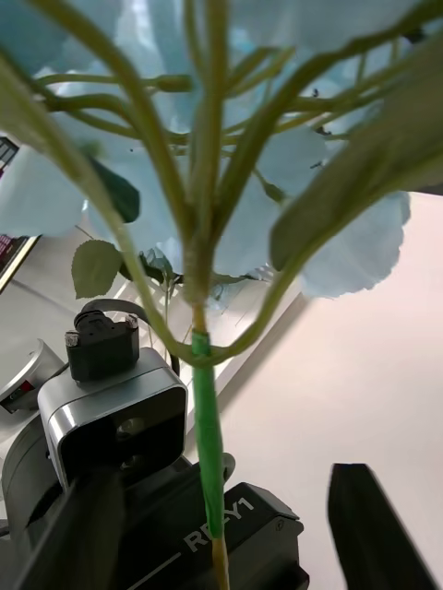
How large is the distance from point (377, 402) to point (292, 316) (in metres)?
0.171

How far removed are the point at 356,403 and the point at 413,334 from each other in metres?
0.097

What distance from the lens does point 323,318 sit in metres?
0.478

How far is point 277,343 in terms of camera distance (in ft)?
1.664

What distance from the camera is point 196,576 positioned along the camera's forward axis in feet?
0.395

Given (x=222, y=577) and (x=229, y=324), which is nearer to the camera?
(x=222, y=577)

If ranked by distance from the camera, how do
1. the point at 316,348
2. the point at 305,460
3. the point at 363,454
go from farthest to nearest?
the point at 316,348
the point at 305,460
the point at 363,454

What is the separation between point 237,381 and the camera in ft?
1.698

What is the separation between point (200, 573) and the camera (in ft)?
0.397

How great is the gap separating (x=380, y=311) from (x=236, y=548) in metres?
0.362

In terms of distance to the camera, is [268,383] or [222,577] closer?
[222,577]

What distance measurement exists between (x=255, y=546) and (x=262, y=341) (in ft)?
1.298

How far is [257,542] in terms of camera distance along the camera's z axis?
0.134 m

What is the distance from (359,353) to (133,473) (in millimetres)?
351

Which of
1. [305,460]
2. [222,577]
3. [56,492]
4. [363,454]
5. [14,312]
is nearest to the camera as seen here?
[222,577]

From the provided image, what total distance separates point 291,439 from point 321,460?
0.145ft

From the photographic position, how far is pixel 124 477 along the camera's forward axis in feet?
0.413

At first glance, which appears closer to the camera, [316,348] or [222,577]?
[222,577]

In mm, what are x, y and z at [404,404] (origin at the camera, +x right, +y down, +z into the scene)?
(188, 108, 361)

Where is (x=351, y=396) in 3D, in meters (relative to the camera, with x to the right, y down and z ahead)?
(0.149, 0.112, 0.400)

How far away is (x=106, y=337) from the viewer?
11.3 cm

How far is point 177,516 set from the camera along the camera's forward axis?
0.137 m

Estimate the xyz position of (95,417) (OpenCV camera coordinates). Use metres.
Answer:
(-0.035, 0.035, 0.104)
